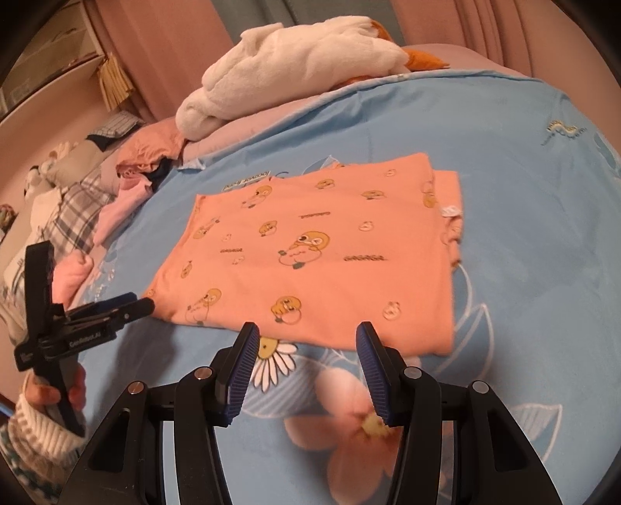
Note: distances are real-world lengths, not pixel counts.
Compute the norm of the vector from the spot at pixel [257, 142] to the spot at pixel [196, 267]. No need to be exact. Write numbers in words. thirty centimetres
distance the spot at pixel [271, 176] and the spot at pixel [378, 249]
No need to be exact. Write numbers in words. twenty-five centimetres
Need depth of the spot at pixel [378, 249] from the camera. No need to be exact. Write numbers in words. nineteen centimetres
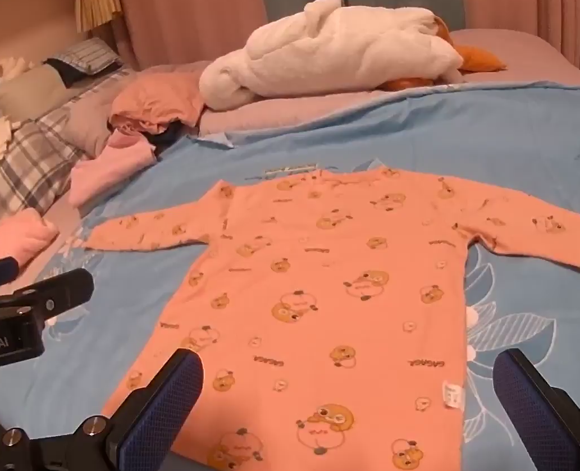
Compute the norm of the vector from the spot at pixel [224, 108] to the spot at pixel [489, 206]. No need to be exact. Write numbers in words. sixty-eight centimetres
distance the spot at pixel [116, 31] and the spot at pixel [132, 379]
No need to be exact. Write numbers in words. one hundred eighty-nine centimetres
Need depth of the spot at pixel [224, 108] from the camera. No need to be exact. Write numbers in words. eighty-four centimetres
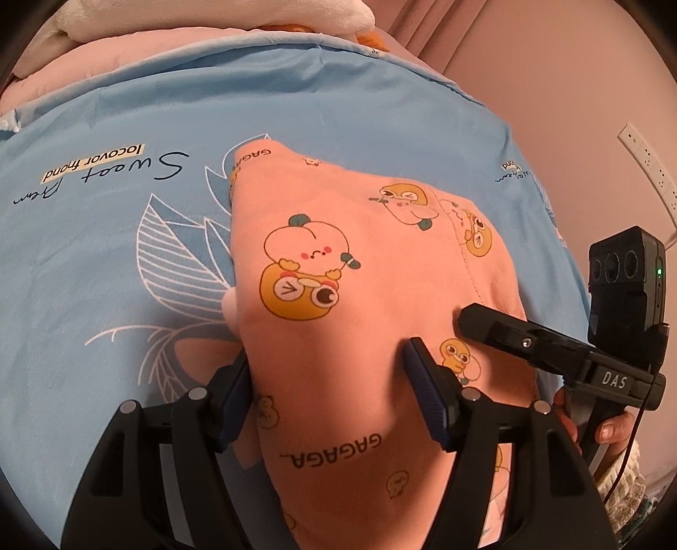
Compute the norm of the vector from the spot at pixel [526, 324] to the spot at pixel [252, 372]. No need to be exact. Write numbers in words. thirteen centimetres
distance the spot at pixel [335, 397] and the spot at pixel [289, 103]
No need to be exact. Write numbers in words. twenty-seven centimetres
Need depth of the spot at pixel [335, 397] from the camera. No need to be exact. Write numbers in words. nine centimetres
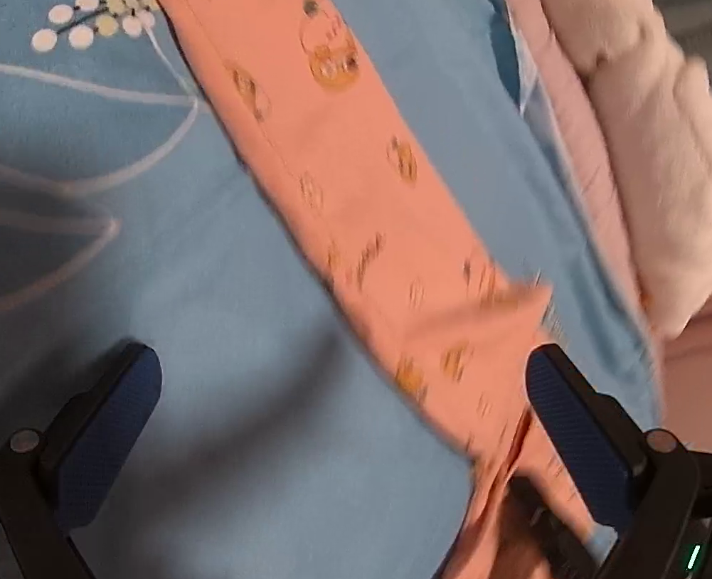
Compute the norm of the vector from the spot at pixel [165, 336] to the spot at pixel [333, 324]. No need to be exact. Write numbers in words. seven centimetres
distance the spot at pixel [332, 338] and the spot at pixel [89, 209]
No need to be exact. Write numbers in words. ten centimetres
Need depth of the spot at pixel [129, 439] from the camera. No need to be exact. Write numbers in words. nine centimetres
